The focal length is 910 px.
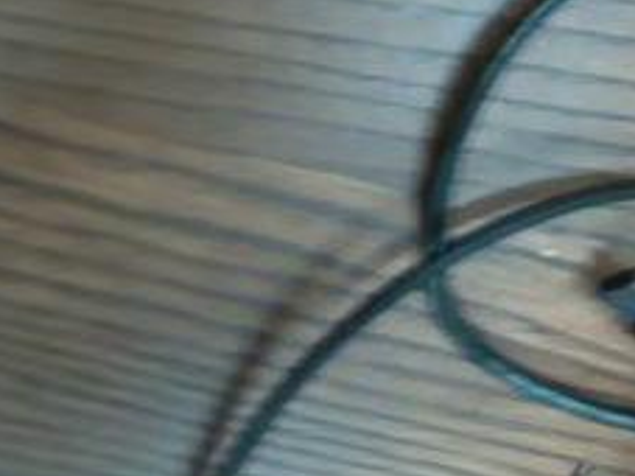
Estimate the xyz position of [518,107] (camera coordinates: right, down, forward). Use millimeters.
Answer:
(40, -26, 177)

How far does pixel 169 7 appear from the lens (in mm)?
169

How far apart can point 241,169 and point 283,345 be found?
3.7 centimetres

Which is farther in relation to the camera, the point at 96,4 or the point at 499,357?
the point at 499,357

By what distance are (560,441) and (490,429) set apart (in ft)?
0.053

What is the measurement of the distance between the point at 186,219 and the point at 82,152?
0.023m

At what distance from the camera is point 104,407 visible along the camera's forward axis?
18.7cm

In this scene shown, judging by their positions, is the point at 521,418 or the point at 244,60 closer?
the point at 244,60

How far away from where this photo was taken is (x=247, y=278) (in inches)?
7.18

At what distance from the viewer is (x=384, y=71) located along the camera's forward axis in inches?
6.84

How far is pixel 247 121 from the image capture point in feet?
0.574

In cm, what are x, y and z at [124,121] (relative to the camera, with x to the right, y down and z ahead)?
(-3.5, -2.2, 17.4)

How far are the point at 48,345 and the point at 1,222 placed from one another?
2.6 cm

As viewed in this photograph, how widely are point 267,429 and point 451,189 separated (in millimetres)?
62

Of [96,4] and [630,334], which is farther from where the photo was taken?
[630,334]

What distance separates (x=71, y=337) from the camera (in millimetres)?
183

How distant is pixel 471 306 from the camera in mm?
186

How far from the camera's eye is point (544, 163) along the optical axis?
0.180 metres

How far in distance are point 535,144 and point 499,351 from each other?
0.044 m

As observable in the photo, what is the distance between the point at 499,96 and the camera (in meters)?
0.176

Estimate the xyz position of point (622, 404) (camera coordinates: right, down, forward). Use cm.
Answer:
(6.7, 3.7, 19.4)
